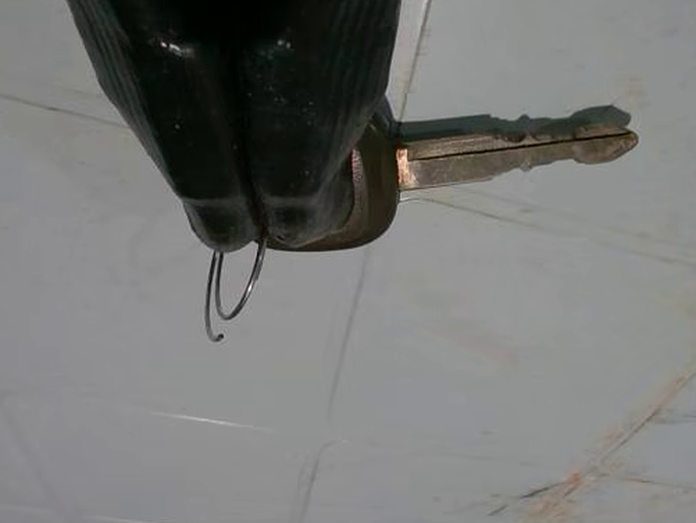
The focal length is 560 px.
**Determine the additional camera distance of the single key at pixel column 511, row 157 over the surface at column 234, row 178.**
around 4.4 cm

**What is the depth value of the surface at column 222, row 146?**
around 6.7 cm

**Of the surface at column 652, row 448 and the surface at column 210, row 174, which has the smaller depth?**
the surface at column 210, row 174

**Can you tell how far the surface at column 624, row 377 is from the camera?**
around 18.2 cm

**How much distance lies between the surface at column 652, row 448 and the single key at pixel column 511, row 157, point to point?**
around 15.9 cm

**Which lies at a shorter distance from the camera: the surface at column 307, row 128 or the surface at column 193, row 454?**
the surface at column 307, row 128

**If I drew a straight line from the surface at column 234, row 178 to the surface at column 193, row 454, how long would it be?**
around 18.0 cm

